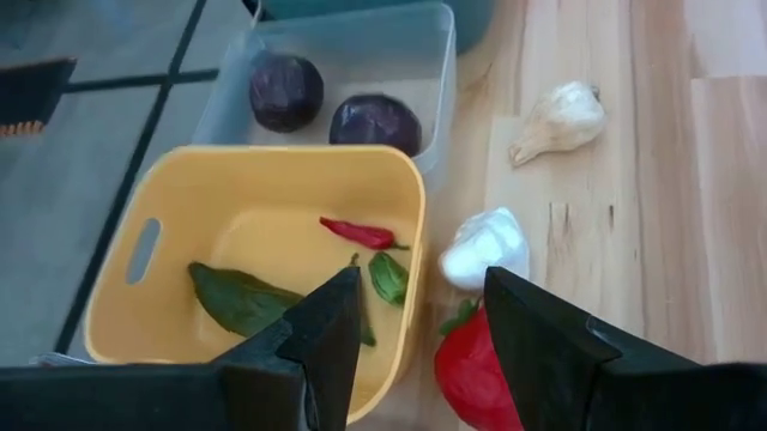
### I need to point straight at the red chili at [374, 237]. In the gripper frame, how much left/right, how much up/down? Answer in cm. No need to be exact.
2 centimeters left, then 5 centimeters down

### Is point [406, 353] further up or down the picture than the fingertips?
Down

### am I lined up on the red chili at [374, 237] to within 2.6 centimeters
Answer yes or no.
No

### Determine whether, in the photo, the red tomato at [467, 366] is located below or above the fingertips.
Below

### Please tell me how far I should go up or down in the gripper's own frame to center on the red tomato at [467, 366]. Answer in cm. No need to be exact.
7 centimeters down

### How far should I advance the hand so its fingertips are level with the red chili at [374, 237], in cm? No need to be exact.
Approximately 16 centimeters

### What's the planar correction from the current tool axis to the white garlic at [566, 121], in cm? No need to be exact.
10 centimeters right, then 3 centimeters up

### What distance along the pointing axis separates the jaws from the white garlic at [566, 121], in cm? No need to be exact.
Approximately 16 centimeters

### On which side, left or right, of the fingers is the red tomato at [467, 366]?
Right

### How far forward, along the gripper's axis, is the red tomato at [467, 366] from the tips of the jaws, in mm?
Approximately 53 millimeters

